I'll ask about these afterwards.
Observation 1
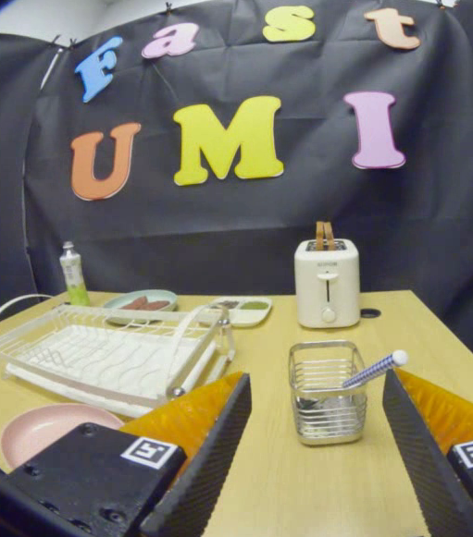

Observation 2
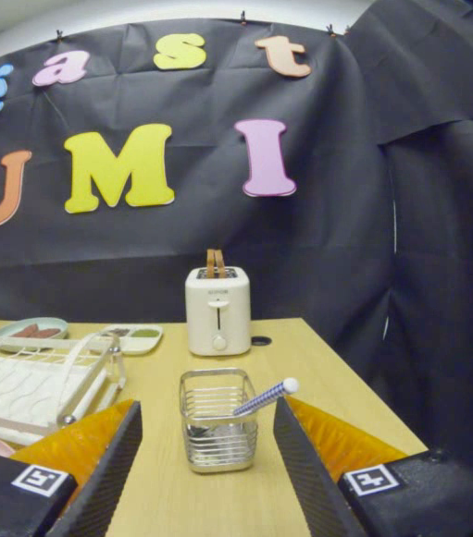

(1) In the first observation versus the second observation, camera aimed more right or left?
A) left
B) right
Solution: A) left
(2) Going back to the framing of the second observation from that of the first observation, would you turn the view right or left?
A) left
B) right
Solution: B) right
